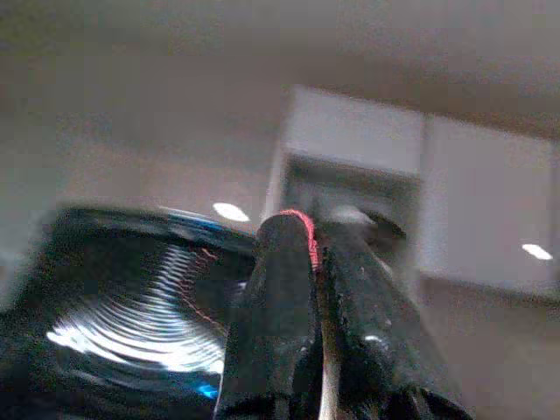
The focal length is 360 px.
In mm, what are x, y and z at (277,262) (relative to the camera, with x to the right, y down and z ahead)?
(-1, 11, 70)

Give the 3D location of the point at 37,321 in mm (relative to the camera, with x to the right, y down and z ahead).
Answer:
(-371, 177, 538)

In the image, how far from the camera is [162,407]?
0.487 meters

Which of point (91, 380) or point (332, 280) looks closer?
point (332, 280)

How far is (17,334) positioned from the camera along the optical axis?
52.1cm

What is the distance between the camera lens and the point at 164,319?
556mm

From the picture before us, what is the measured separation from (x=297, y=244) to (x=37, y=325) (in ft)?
2.021

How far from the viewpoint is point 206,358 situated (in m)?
0.533

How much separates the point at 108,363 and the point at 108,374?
1.5 centimetres

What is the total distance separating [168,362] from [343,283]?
53.6 cm

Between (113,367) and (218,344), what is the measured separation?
5.95 inches

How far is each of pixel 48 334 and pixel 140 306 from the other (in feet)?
0.434

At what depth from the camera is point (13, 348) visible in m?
0.507

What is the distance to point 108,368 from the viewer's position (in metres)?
0.506

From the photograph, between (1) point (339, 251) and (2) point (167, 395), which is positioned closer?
(1) point (339, 251)

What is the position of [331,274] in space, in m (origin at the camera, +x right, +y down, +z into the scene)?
(0.010, 0.013, 0.068)

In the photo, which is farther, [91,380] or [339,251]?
[91,380]

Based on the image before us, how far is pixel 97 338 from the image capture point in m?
0.527

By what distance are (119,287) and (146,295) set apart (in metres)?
0.053

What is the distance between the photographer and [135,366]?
0.513 meters

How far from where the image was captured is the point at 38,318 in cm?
54.1
